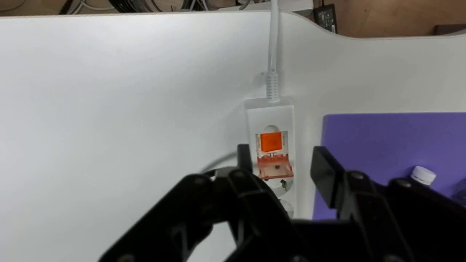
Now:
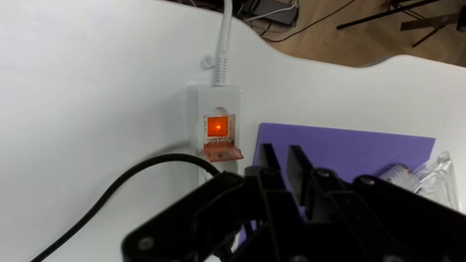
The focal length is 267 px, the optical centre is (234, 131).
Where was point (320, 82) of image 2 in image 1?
[398, 60]
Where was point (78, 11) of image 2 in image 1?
[143, 37]
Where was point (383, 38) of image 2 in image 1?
out of view
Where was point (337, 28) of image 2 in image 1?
out of view
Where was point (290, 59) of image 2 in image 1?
[355, 41]
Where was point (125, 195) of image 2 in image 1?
hidden
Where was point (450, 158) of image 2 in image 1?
out of view
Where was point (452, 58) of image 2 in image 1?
out of view
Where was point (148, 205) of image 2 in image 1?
hidden
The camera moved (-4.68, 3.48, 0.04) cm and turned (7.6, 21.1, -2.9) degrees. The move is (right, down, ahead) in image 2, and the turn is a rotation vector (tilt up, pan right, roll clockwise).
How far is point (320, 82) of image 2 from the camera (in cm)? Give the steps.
Match in image 1: (398, 60)
Lens distortion: small
Corrected for the turn = (398, 60) rotated by (-7.6, -21.1, 2.9) degrees = (283, 109)
Shift in x = 283 - 320 = -37 px
Pixels from centre = 283 - 234 = 49 px
Depth = (focal length × move right - pixels from centre × move ahead) / shift = (267 × (-4.68) - 49 × 0.04) / (-37) = (-1249.56 - 1.96) / (-37) = -1251.52 / (-37) = 33.8 cm
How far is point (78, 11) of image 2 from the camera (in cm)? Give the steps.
Match in image 1: (143, 37)
Lens distortion: small
Corrected for the turn = (143, 37) rotated by (-7.6, -21.1, 2.9) degrees = (24, 52)
Shift in x = 24 - 78 = -54 px
Pixels from centre = 24 - 234 = -210 px
Depth = (focal length × move right - pixels from centre × move ahead) / shift = (267 × (-4.68) - (-210) × 0.04) / (-54) = (-1249.56 - (-8.4)) / (-54) = -1241.16 / (-54) = 23.0 cm
